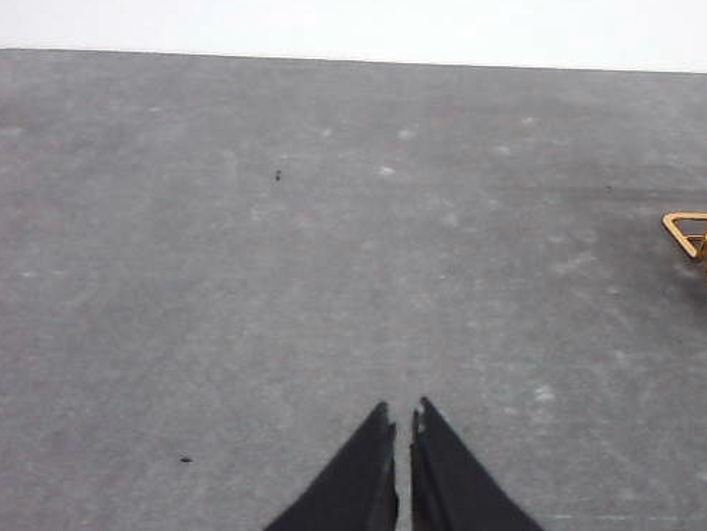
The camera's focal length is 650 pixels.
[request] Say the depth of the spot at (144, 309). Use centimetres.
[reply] I'd say 33.8 centimetres.
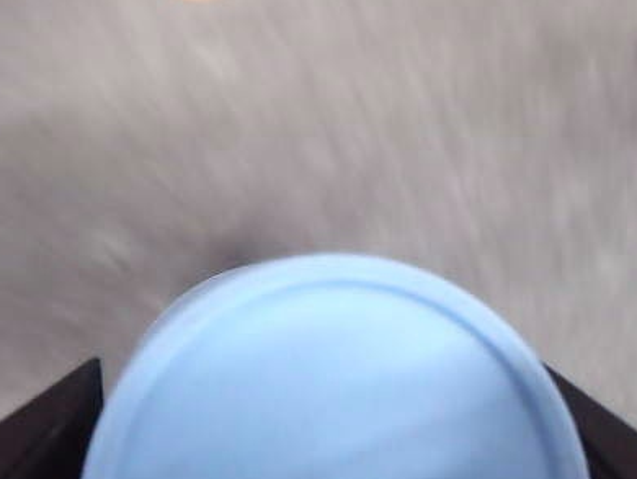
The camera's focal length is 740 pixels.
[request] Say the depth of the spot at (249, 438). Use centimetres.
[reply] I'd say 8.5 centimetres.
